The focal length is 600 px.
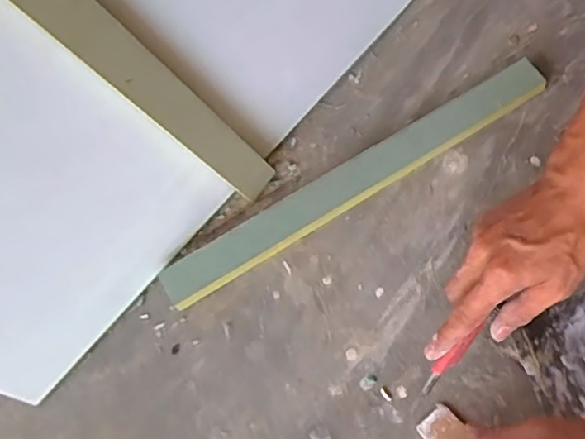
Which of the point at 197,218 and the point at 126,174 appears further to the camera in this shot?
the point at 197,218

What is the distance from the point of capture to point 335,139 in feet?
1.96

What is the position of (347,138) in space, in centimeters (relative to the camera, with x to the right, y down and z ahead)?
(5.6, -8.0, 59.5)

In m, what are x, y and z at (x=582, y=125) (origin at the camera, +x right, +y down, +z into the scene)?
(0.204, -0.068, 0.395)

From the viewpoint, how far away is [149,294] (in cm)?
57.4

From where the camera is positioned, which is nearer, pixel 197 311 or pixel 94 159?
pixel 94 159

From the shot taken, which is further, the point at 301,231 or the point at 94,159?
the point at 301,231

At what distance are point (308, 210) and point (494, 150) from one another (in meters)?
0.19

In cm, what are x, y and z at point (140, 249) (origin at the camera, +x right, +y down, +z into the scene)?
(-12.5, 2.6, 55.5)

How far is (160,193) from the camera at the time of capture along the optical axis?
547 millimetres

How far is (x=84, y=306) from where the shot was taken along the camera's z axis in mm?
543

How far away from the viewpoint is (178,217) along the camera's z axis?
56.8 cm

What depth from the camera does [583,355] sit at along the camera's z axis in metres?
0.46

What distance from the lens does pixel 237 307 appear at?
548mm

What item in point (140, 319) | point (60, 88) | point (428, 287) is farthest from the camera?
point (140, 319)

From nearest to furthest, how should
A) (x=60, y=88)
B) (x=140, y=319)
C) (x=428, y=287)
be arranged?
(x=60, y=88)
(x=428, y=287)
(x=140, y=319)

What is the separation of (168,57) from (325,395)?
29.7 centimetres

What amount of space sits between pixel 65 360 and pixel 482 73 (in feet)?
1.53

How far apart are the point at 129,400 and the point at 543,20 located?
54.4 cm

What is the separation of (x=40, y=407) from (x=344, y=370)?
256 millimetres

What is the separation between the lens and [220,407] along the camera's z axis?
1.690ft

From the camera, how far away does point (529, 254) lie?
1.280 feet

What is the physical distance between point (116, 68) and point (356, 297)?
25.6 cm
